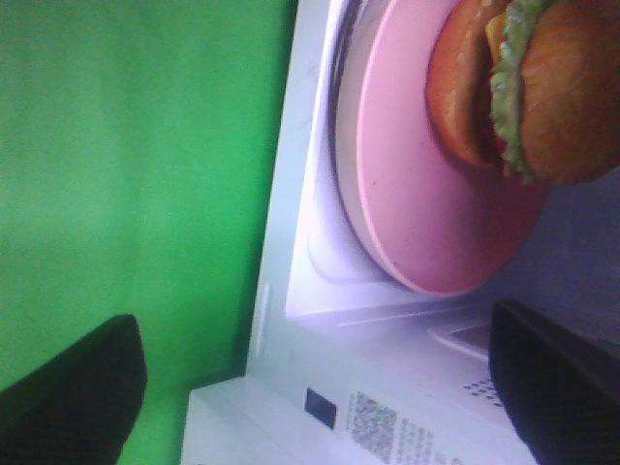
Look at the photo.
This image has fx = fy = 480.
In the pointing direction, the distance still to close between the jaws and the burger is 14.1 centimeters.
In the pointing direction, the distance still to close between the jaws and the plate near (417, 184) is 17.6 centimeters.
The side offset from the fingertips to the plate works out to 6.8 centimeters to the right.
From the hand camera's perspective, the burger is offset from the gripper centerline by 4.5 centimeters up.
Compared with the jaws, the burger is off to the right.
